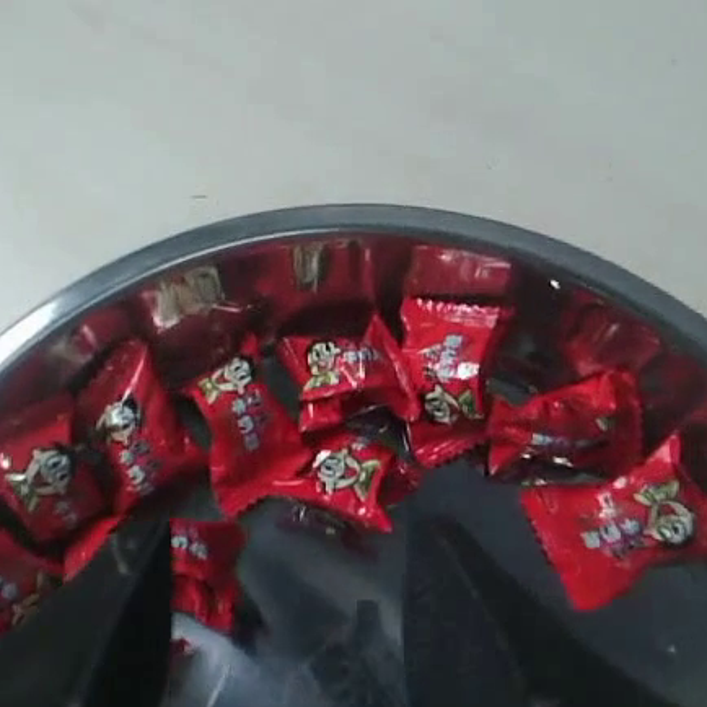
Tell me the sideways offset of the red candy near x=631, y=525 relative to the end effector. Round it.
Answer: 8 cm right, approximately.
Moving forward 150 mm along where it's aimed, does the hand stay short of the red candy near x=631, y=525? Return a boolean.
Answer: false
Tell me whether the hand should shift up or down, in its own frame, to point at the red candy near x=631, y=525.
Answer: It's down in the gripper's frame.
